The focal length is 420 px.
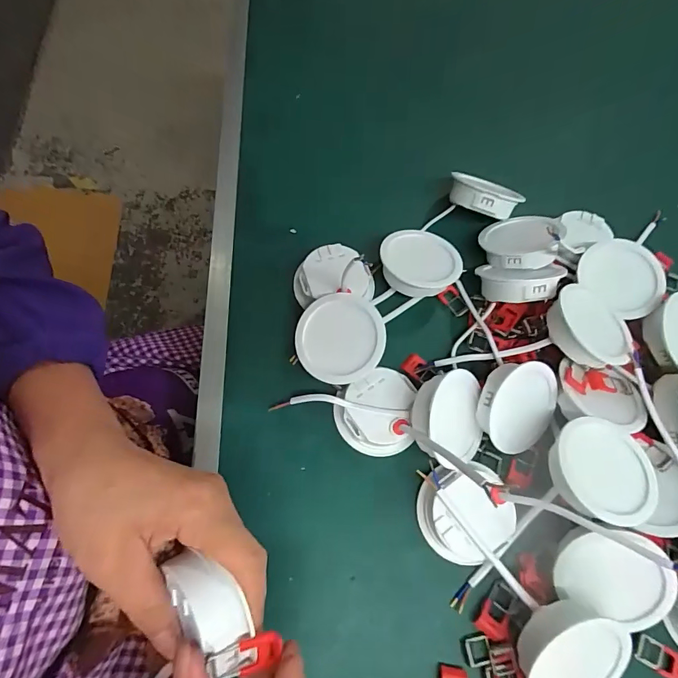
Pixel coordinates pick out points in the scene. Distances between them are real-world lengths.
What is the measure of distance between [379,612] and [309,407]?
15.4 centimetres

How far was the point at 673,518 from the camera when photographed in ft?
0.946

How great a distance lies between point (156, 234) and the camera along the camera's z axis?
4.276ft

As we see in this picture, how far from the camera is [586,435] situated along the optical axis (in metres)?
0.299

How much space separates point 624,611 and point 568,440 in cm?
11.6

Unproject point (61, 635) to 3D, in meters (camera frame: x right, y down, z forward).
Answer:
(-0.150, 0.160, 0.226)

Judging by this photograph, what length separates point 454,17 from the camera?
0.639m

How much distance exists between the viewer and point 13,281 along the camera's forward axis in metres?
0.271

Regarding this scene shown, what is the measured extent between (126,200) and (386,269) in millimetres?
1299

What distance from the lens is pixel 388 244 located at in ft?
1.233

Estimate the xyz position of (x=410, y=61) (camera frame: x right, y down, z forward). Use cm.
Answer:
(12.5, -48.4, 72.8)

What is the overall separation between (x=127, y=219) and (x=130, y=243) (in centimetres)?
8.7

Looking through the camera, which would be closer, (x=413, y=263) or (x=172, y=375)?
(x=413, y=263)

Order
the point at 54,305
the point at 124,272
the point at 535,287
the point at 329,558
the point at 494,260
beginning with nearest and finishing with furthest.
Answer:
the point at 54,305 < the point at 329,558 < the point at 535,287 < the point at 494,260 < the point at 124,272

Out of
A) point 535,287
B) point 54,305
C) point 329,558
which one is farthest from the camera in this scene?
point 535,287

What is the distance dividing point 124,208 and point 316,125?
780 mm

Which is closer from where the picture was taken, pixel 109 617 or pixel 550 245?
pixel 109 617

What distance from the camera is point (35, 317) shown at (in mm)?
262

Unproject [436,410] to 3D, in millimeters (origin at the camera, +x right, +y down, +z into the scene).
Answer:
(69, 50, 295)

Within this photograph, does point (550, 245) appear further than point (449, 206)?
No

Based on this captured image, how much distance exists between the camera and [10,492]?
201 mm

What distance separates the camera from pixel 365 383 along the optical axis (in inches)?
13.01

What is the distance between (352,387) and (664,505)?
0.234m
